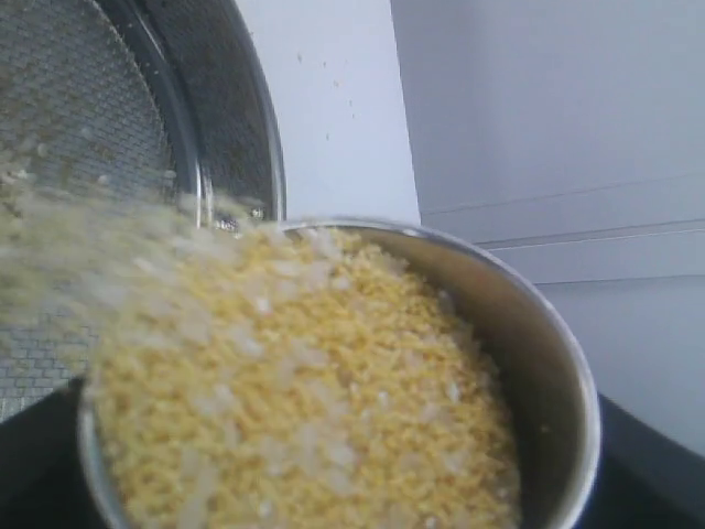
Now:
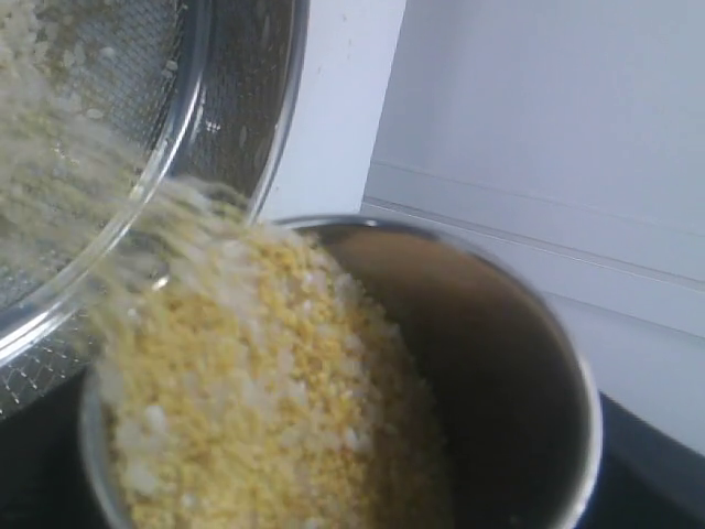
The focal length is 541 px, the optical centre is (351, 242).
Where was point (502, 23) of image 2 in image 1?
[517, 36]
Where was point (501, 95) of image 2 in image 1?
[543, 100]
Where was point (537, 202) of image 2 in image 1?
[624, 187]
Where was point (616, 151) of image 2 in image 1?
[687, 105]
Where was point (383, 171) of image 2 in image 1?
[456, 216]
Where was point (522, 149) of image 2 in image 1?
[586, 142]
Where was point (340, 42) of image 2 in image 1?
[339, 104]
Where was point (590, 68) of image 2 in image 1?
[623, 38]
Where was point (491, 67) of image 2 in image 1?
[522, 79]
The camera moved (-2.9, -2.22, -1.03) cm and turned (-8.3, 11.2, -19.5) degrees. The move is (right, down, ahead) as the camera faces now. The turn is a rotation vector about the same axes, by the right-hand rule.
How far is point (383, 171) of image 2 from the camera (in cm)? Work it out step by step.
In image 1: (456, 216)
Lens distortion: small
With the camera's turn undone = (456, 216) rotated by (8.3, -11.2, 19.5) degrees = (367, 158)
Shift in x = 367 - 383 = -16 px
Pixels from centre = 367 - 351 = 16 px
Depth = (focal length · move right - pixels from centre · move ahead) / shift = (541 · (-2.9) - 16 · (-1.03)) / (-16) = (-1568.9 - (-16.48)) / (-16) = -1552.42 / (-16) = 97.0 cm
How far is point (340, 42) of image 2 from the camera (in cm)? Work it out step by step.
In image 1: (339, 104)
Lens distortion: small
With the camera's turn undone = (339, 104) rotated by (8.3, -11.2, 19.5) degrees = (294, 1)
Shift in x = 294 - 340 = -46 px
Pixels from centre = 294 - 351 = -57 px
Depth = (focal length · move right - pixels from centre · move ahead) / shift = (541 · (-2.9) - (-57) · (-1.03)) / (-46) = (-1568.9 - 58.71) / (-46) = -1627.61 / (-46) = 35.4 cm
